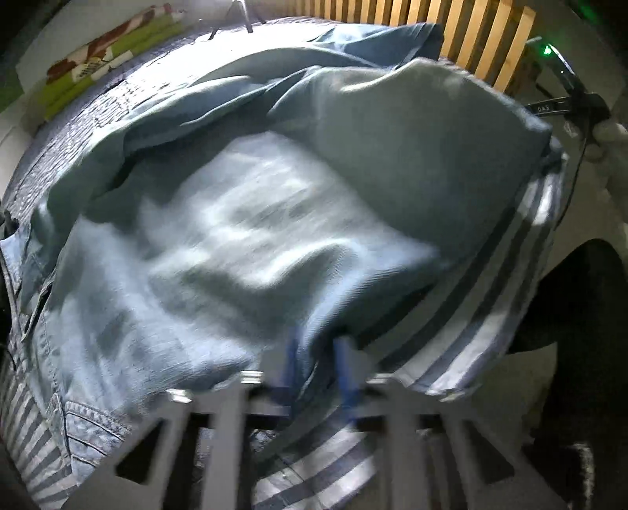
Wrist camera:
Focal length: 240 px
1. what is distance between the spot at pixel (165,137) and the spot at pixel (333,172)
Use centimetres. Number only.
15.7
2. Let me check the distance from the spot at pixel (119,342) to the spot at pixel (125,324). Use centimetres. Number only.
1.4
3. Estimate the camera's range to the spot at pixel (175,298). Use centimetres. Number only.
13.3
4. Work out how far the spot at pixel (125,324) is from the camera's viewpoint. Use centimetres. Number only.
11.8
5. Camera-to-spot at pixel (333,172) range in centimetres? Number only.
17.4
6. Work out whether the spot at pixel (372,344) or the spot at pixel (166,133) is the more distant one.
spot at pixel (166,133)
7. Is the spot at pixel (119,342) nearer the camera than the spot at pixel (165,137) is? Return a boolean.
true
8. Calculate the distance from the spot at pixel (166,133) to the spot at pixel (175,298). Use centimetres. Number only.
15.2
